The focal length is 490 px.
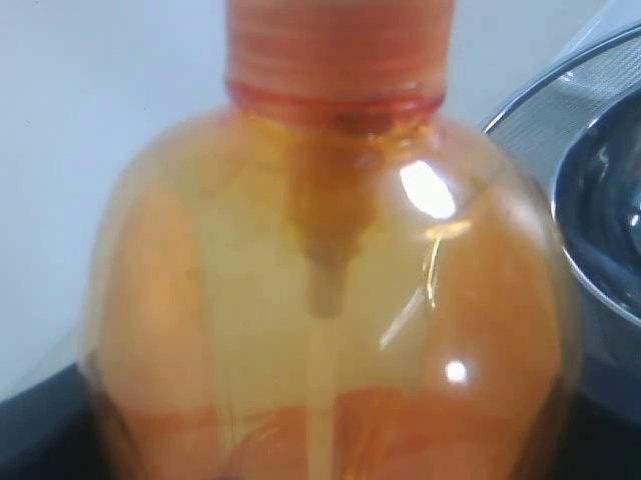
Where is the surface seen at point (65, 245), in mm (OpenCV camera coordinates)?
(-172, 19, 339)

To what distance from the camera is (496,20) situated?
1.383 feet

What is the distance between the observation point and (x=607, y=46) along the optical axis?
0.23 metres

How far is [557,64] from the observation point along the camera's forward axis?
0.827 feet

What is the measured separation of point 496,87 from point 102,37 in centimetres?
28.9

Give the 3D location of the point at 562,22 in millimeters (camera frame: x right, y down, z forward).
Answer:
(183, -147, 373)

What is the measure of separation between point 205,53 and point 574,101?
0.879ft

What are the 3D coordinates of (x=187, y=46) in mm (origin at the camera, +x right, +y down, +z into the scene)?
(-101, -133, 384)

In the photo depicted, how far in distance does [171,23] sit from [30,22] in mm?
96

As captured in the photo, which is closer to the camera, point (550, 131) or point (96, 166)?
point (550, 131)

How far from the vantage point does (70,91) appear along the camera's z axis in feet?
1.15

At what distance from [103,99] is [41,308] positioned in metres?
0.15

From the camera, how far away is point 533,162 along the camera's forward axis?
24.5 cm

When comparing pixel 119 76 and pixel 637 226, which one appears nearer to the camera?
pixel 637 226

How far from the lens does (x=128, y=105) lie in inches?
14.27

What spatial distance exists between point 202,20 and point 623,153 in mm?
310

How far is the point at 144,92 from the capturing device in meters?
0.37

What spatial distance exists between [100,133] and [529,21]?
0.34 meters

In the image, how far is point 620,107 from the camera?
21.5 cm

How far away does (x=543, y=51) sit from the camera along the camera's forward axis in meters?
0.36
